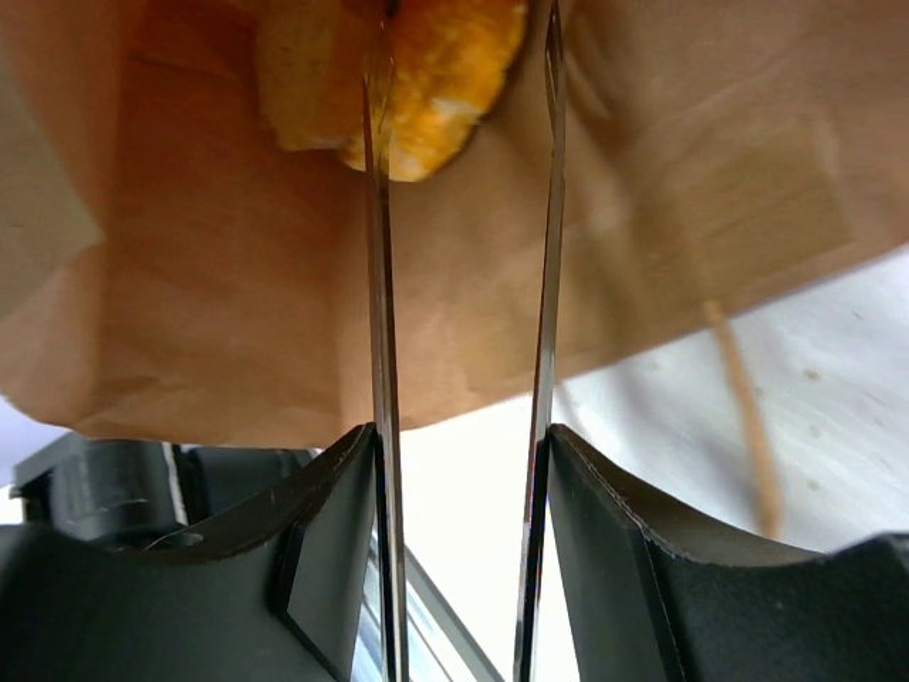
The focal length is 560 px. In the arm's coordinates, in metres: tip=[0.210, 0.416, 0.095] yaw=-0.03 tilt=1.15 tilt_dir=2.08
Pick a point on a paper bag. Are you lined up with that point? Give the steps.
Paper bag: pixel (676, 84)
Going straight down, the gripper lands at: (632, 402)
Gap right in the picture ≈ 0.022 m
Gap up in the picture ≈ 0.108 m
Picture right, in the arm's axes = (cos(yaw), sin(yaw)) = (cos(-0.03), sin(-0.03)) = (1.000, -0.030)
Picture up, in the arm's axes = (-sin(yaw), cos(yaw)) = (0.030, 1.000)
Move = gap right × picture right + gap up × picture up = 0.022 × (1.000, -0.030) + 0.108 × (0.030, 1.000) = (0.025, 0.107) m
Target = tip + move = (0.210, 0.416) + (0.025, 0.107) = (0.235, 0.523) m
Length of the move = √(0.025² + 0.107²) = 0.110 m
Lined up (within 0.02 m)? 0.110 ≥ 0.02, so no
